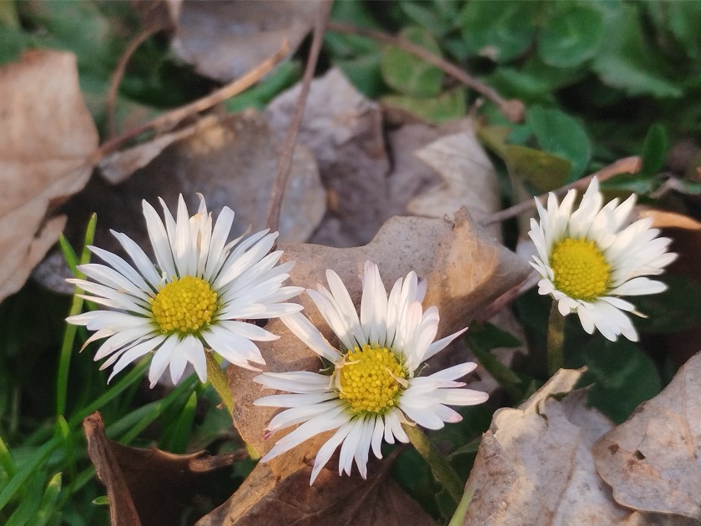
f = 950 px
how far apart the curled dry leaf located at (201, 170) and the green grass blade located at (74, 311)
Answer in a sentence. The distance separating the curled dry leaf located at (201, 170) and the green grass blade located at (74, 311) is roughly 0.036 m.
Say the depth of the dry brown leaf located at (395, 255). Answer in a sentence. The dry brown leaf located at (395, 255) has a depth from the camera of 0.104 m.
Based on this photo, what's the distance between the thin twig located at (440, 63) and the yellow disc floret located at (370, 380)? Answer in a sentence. The vector from the thin twig located at (440, 63) to the yellow disc floret located at (370, 380) has a length of 0.072 m.
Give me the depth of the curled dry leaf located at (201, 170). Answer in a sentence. From the lens, the curled dry leaf located at (201, 170) is about 0.140 m away.
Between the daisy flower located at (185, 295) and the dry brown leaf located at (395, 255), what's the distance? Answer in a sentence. The 3D distance between the daisy flower located at (185, 295) and the dry brown leaf located at (395, 255) comes to 0.023 m.
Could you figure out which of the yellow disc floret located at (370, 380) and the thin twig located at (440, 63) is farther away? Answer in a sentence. Out of the yellow disc floret located at (370, 380) and the thin twig located at (440, 63), the one further from the camera is the thin twig.
